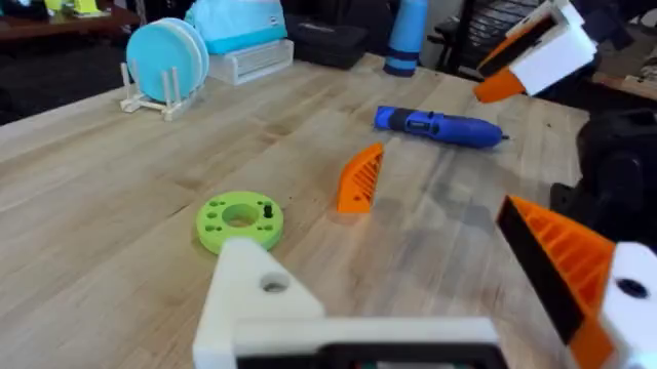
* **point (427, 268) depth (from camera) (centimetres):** 38.9
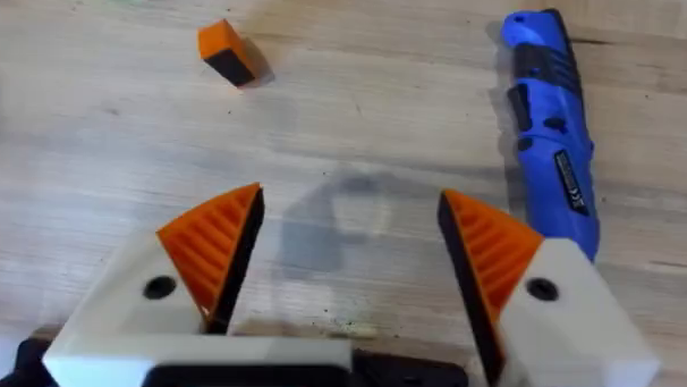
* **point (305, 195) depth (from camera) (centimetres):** 34.5
